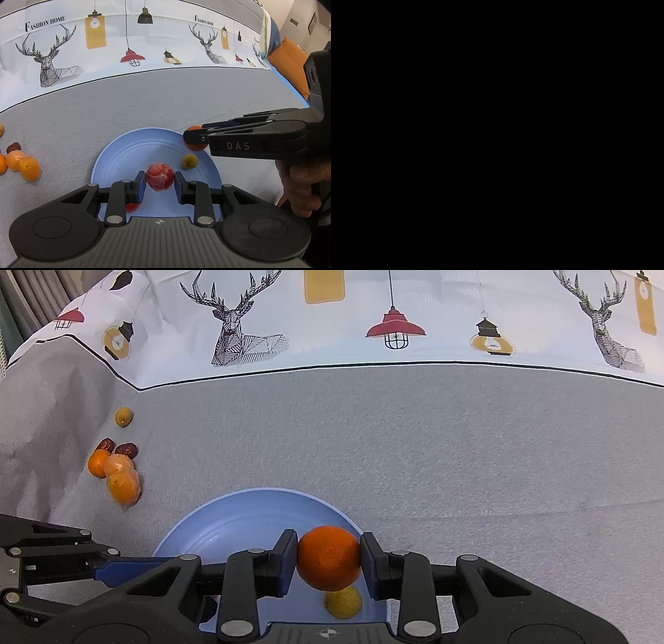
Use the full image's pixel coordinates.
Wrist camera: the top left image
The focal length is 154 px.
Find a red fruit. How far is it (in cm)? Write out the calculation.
Position in the image: (159, 178)
Edges: (159, 162), (161, 190)
Size in pixels = √((161 - 159)² + (190 - 162)²) = 28 px
True size ≈ 2.8 cm
Distance from the camera = focal length · true size / size in pixels = 154 · 2.8 / 28 = 15.4 cm
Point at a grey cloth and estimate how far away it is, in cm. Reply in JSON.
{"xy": [144, 103], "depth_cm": 33.3}
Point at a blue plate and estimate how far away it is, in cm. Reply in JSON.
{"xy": [107, 157], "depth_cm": 22.2}
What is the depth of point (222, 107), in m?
0.40
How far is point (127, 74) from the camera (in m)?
0.38
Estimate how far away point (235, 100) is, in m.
0.44
